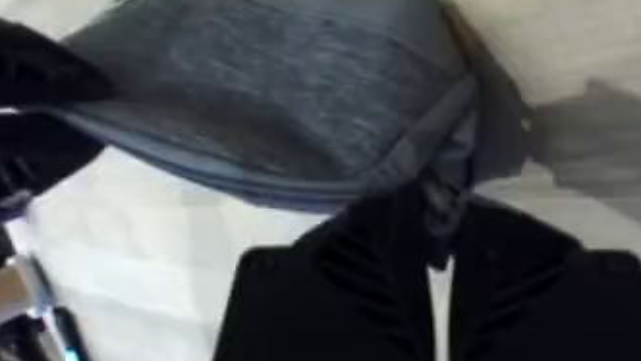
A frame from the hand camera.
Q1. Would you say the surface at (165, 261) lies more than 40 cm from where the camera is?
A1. yes

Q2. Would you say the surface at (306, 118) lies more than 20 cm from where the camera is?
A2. yes

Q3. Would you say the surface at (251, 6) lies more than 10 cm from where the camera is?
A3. yes

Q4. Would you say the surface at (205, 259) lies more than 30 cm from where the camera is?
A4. yes

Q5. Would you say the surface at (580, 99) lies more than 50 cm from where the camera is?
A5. no

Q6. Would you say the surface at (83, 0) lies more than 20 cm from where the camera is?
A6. yes

